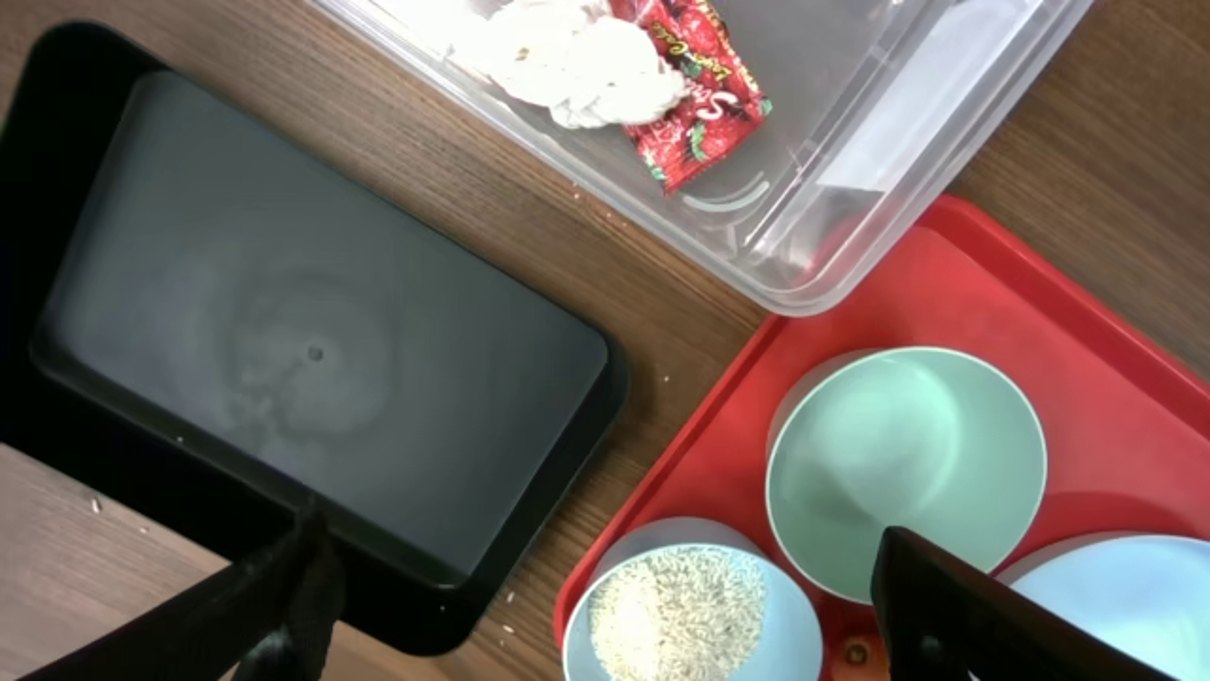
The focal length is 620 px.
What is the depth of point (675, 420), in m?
0.308
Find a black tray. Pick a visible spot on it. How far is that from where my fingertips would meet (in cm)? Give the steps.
Where the fingertips would meet: at (600, 560), depth: about 9.5 cm
Black tray: at (473, 437), depth: about 30.8 cm
Ahead = object depth - fingertip depth = 30.8 - 9.5 = 21.3 cm
Right of the fingertips: about -6.6 cm
Down from the fingertips: about 1.4 cm
Total distance = sqrt(ahead^2 + right^2 + down^2) = sqrt(21.3^2 + (-6.6)^2 + 1.4^2) = 22.3 cm
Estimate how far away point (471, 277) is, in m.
0.291
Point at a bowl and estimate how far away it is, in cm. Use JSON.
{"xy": [904, 437], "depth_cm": 30.5}
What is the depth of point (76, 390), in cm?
30.4
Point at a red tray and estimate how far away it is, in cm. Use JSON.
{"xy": [965, 292], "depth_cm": 29.1}
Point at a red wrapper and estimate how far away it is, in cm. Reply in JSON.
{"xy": [683, 142], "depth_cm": 26.0}
